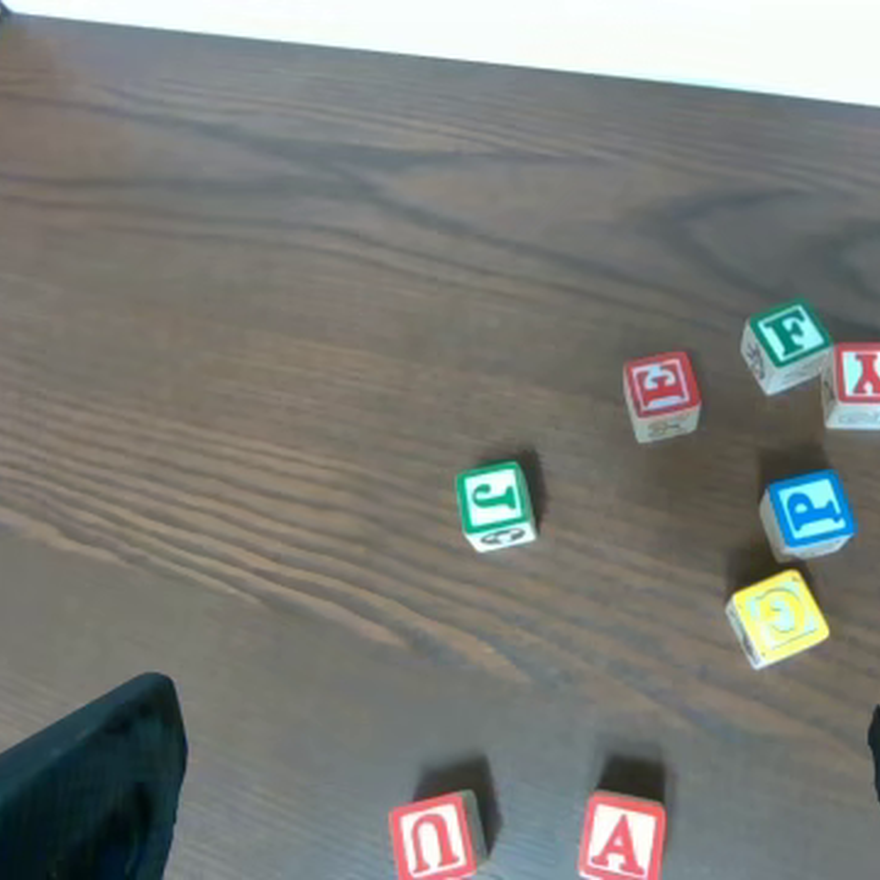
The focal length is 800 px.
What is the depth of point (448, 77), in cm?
49.9
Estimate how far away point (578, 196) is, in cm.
45.2
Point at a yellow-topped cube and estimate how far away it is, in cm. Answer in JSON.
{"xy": [773, 612], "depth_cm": 32.5}
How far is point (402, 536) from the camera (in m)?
0.39
